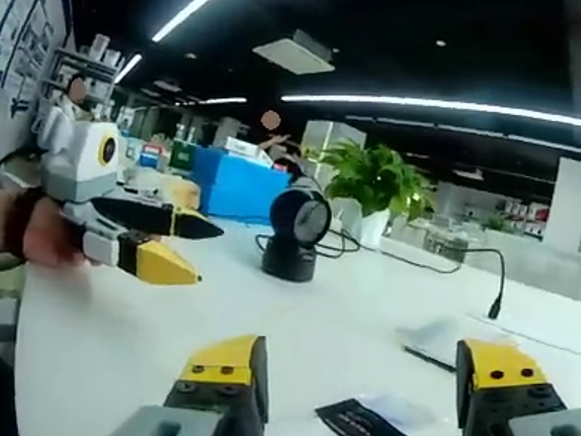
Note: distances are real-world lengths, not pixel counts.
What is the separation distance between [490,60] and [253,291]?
346.9 cm

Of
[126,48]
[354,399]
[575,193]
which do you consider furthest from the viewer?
[126,48]

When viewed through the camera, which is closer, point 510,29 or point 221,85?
point 510,29

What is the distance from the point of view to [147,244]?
21.3 cm

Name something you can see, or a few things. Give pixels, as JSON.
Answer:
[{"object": "white table", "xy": [103, 338]}]

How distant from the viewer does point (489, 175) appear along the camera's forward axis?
173.16 inches

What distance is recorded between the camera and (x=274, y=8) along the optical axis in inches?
124.93

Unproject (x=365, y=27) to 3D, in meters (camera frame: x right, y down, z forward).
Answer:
(0.721, -2.103, 2.981)

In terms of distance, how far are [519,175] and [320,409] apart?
17.875ft

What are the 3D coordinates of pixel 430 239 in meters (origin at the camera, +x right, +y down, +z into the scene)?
(1.905, 0.321, 4.040)

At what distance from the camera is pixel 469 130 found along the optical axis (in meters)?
4.174

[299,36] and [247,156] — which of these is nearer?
[247,156]

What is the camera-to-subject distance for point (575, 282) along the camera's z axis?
730 millimetres

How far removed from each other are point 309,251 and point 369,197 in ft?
1.587

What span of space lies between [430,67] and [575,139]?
2471mm

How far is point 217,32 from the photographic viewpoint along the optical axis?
13.565 ft

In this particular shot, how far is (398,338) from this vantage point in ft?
1.089

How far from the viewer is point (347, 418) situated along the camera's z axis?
179 millimetres
